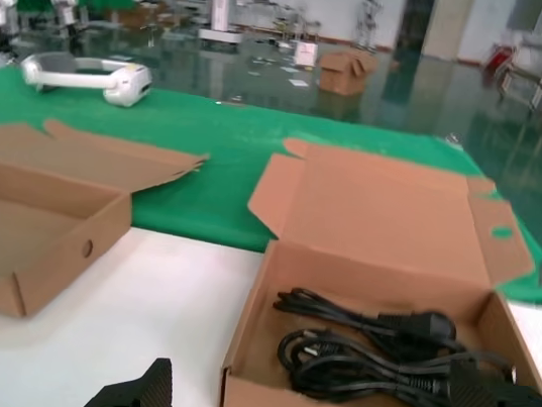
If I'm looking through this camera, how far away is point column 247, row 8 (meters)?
6.238 meters
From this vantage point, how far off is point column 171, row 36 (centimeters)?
592.8 centimeters
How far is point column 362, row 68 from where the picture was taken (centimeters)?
385.2 centimeters
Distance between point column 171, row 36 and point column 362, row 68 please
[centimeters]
335.5 centimeters
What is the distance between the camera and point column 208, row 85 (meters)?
3.952 meters
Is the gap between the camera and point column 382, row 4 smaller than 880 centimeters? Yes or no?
Yes
